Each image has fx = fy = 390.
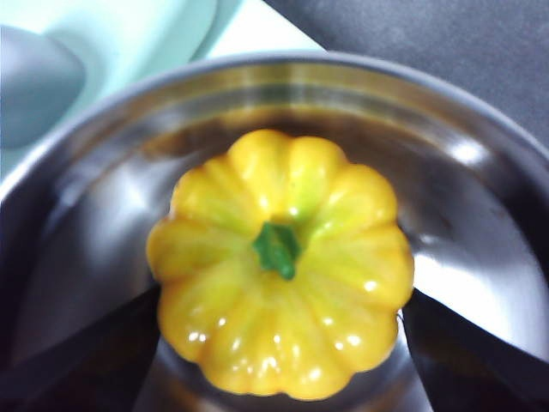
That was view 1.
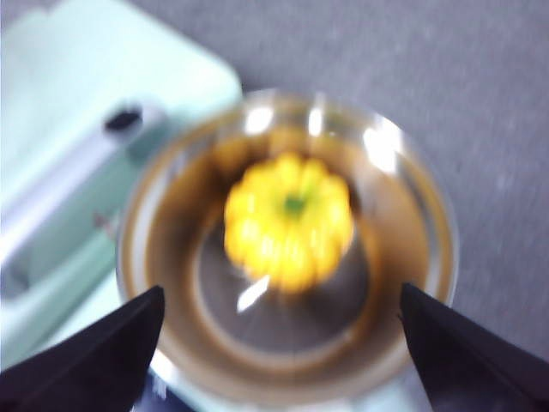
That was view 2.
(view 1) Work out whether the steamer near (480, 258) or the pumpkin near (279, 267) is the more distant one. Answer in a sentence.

For the steamer near (480, 258) versus the pumpkin near (279, 267), the deeper object is the steamer.

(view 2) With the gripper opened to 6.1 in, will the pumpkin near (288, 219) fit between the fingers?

yes

